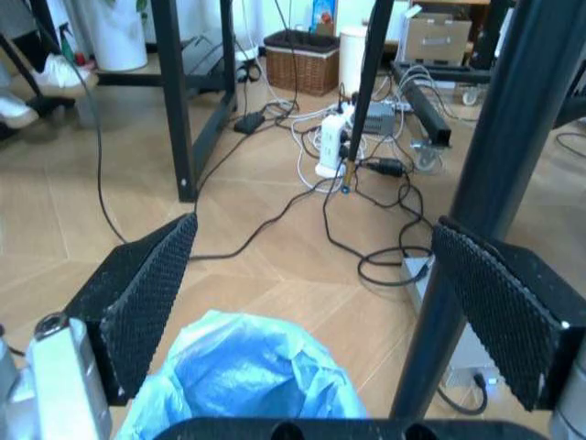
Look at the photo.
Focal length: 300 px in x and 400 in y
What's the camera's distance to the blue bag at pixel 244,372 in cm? 34.9 cm.
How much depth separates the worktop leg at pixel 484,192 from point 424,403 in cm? 9.1 cm.
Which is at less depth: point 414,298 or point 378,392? Point 378,392.
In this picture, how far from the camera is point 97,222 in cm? 92.1 cm.
